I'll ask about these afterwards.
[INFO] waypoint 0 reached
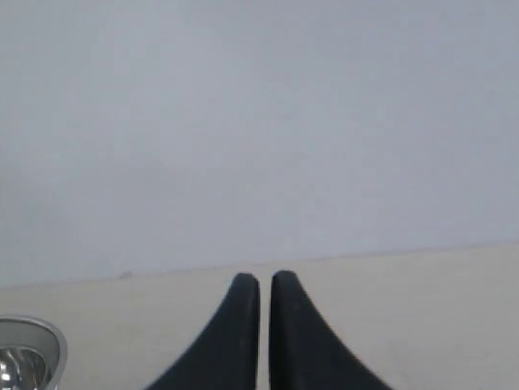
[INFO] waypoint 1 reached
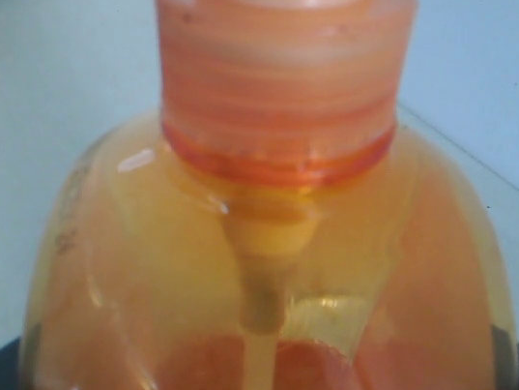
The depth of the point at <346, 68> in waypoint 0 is 608 mm.
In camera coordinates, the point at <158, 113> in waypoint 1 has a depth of 423 mm.
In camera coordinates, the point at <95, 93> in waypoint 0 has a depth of 625 mm.
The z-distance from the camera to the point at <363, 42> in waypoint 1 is 423 mm.
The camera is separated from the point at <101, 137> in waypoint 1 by 395 mm.
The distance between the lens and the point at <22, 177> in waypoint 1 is 358 mm.
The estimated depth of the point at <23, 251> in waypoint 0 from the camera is 712 mm.
